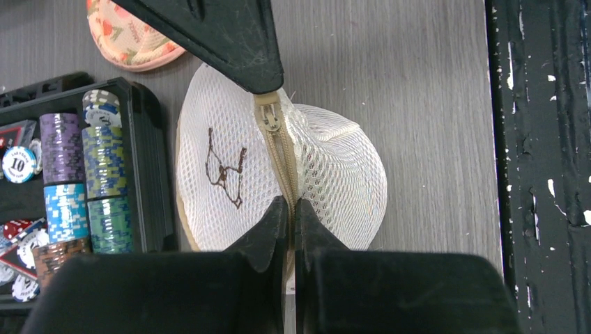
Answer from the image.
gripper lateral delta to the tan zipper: Left: 0.8 cm
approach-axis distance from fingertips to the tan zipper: 1.4 cm
